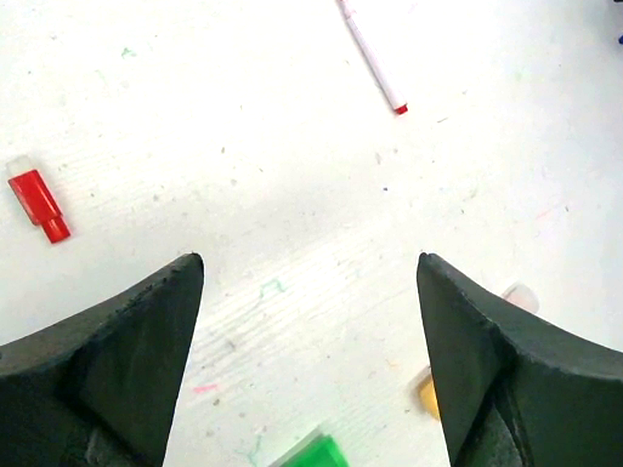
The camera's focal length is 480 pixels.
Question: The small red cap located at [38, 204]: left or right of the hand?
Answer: left

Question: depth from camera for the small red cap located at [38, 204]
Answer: 208 mm

